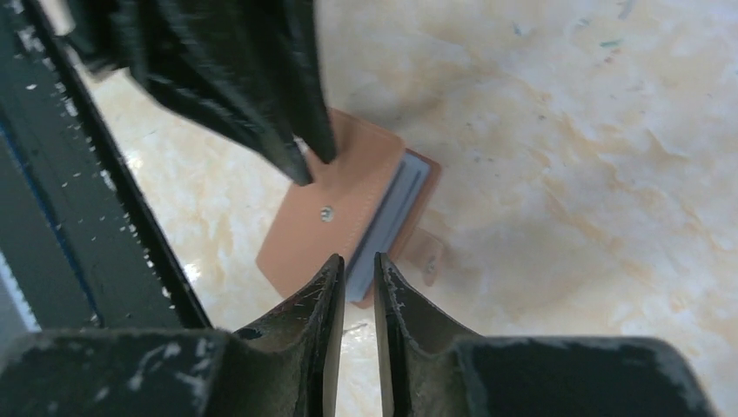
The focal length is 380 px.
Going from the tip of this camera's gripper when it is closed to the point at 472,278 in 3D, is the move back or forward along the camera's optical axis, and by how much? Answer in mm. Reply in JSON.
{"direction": "forward", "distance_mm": 82}

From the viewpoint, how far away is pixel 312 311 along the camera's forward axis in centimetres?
8.8

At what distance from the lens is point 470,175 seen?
228mm

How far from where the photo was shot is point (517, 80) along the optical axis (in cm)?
22.0

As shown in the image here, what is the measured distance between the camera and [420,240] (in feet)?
0.775

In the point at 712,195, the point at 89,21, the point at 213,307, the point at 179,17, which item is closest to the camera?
the point at 179,17

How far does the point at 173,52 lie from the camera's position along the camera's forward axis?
5.46 inches

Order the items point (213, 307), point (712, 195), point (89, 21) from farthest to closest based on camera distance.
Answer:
point (213, 307), point (712, 195), point (89, 21)

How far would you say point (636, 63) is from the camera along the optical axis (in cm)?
20.7

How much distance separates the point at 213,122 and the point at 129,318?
198 mm

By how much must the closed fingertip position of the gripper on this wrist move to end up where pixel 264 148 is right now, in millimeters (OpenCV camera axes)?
(-44, -49, 22)

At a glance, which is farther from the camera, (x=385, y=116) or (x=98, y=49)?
(x=385, y=116)

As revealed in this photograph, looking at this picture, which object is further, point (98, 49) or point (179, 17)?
point (98, 49)

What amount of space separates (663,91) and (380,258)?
191 millimetres

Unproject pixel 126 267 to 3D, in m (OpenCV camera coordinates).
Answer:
(-0.181, 0.042, 0.278)

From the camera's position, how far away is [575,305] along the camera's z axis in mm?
220

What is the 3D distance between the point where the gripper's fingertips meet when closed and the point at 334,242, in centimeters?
5.0

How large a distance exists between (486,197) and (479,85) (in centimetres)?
6.7

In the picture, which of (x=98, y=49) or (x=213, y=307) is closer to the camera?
(x=98, y=49)

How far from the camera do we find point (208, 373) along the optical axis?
3.1 cm

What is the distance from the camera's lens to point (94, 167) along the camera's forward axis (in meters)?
0.280

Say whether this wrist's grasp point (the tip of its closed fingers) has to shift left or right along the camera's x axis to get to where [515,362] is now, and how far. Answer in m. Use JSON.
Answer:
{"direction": "right", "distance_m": 0.017}

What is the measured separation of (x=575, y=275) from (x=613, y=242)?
2.8 centimetres

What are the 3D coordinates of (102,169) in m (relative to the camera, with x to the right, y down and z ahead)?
(-0.200, -0.031, 0.279)

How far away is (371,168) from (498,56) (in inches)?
4.27

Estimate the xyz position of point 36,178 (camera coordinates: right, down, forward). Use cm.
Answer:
(-26.0, -2.6, 28.9)

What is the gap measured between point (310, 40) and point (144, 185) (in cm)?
19.8
